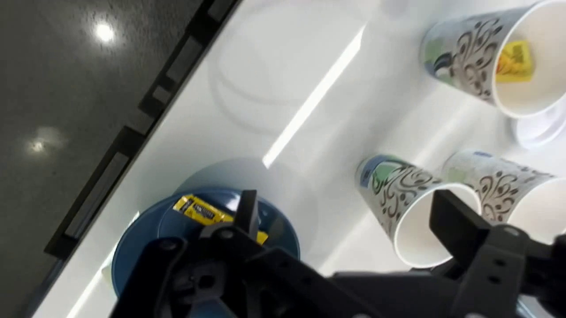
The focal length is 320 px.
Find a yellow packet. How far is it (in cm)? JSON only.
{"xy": [515, 69], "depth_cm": 28.6}
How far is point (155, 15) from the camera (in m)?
1.044
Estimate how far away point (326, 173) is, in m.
0.372
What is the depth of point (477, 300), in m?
0.075
